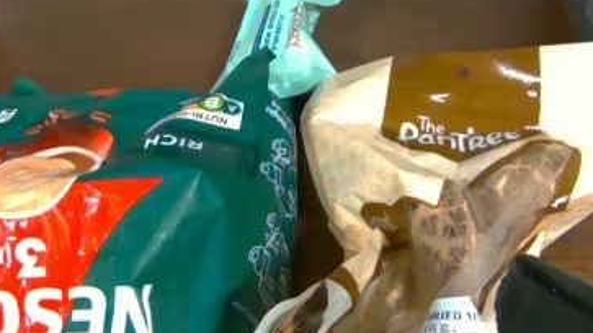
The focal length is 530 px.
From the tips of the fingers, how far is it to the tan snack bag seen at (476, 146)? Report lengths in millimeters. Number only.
172

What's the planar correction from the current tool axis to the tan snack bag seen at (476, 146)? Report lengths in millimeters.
right: 103, then down: 48

